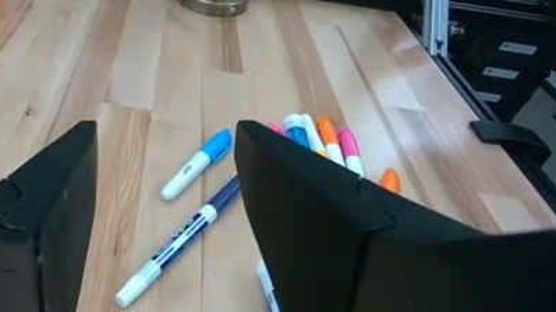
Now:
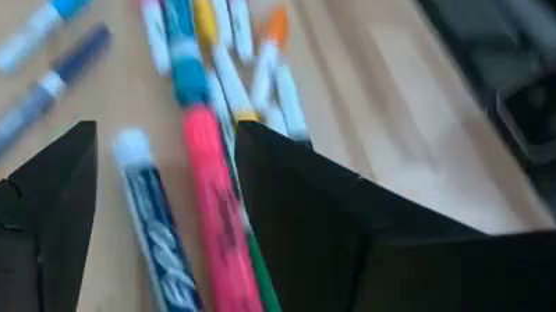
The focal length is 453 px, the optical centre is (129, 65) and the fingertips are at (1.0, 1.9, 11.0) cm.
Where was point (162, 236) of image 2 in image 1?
out of view
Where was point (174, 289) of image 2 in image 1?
out of view
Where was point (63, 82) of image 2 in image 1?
[214, 209]
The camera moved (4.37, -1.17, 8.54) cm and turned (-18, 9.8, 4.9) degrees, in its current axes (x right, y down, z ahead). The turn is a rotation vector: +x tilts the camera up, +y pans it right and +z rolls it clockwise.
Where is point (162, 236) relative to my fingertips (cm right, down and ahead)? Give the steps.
In image 1: out of view, so can't triangulate
Depth by eye ≈ 18.5 cm
Right of the camera = (x − centre x) × depth ÷ focal length = (162 − 129) × 18.5 ÷ 453 = 1.3 cm
Down from the camera = (y − centre y) × depth ÷ focal length = (236 − 65) × 18.5 ÷ 453 = 7.0 cm
Offset = (right, down, depth) − fingertips = (1.3, 7.0, 18.5) − (1.0, 1.9, 11.0) = (0.3, 5.1, 7.5) cm
Between the fingers? no
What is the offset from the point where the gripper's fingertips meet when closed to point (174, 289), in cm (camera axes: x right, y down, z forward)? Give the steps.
In image 1: out of view, so can't triangulate
Depth by eye ≈ 17.5 cm
Right of the camera = (x − centre x) × depth ÷ focal length = (174 − 129) × 17.5 ÷ 453 = 1.7 cm
Down from the camera = (y − centre y) × depth ÷ focal length = (289 − 65) × 17.5 ÷ 453 = 8.7 cm
Offset = (right, down, depth) − fingertips = (1.7, 8.7, 17.5) − (1.0, 1.9, 11.0) = (0.7, 6.8, 6.5) cm
Between the fingers? no
